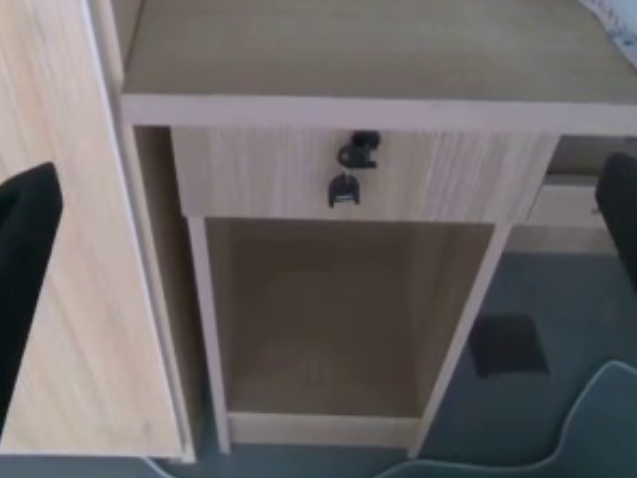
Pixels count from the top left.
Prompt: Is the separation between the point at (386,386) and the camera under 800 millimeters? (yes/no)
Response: no

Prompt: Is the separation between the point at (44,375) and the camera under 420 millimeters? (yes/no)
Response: no

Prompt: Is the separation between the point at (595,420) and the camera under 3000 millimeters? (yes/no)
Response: yes

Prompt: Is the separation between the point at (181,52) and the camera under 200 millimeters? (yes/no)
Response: no

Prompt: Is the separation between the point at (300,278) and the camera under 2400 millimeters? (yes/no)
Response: yes

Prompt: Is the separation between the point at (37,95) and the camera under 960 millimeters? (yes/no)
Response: yes

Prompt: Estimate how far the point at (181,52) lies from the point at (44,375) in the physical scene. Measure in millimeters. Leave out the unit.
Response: 473

